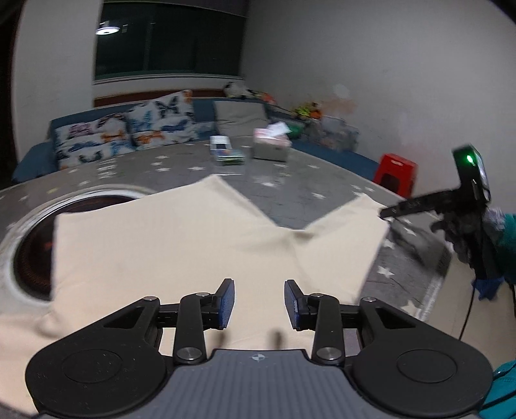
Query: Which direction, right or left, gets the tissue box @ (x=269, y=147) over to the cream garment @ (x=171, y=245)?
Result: left
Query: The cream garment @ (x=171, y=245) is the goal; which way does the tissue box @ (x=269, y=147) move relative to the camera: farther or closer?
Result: closer
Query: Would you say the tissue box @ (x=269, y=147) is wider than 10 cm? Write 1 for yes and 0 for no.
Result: 0
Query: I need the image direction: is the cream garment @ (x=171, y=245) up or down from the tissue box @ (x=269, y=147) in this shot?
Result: down
